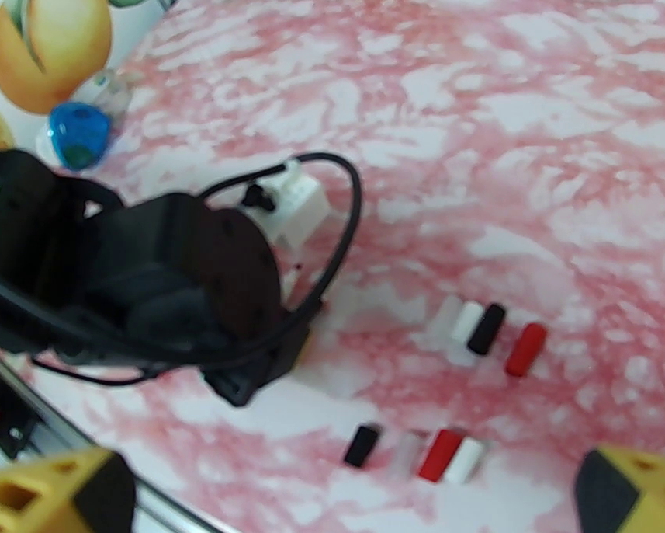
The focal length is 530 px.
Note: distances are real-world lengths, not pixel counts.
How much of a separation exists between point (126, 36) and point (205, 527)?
89.0 centimetres

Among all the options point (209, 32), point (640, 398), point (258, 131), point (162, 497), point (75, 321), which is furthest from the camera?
point (209, 32)

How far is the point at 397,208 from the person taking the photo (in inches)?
17.61

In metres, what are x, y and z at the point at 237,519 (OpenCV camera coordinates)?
(-0.073, 0.191, 0.352)

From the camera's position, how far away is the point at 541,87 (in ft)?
1.520

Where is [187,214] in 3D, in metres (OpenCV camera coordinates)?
(-0.056, -0.020, 0.193)

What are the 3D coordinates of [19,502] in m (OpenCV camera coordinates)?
(-0.059, 0.045, 0.074)

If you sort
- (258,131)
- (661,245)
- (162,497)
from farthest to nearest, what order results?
(258,131), (162,497), (661,245)

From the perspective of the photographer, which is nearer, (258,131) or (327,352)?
(327,352)

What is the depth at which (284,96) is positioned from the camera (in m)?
0.582

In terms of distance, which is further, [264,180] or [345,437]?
[345,437]

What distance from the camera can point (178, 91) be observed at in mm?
675

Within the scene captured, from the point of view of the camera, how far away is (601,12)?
0.493 metres

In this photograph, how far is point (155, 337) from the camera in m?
0.207

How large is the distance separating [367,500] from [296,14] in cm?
63.4

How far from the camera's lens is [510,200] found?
16.25 inches

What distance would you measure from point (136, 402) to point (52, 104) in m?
0.630

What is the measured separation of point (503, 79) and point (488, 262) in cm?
21.5

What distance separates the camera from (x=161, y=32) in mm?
815

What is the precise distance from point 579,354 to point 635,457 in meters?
0.279

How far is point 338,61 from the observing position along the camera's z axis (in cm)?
58.5

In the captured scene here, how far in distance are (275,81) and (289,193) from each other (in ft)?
1.120

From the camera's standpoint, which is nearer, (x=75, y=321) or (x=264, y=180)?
(x=75, y=321)
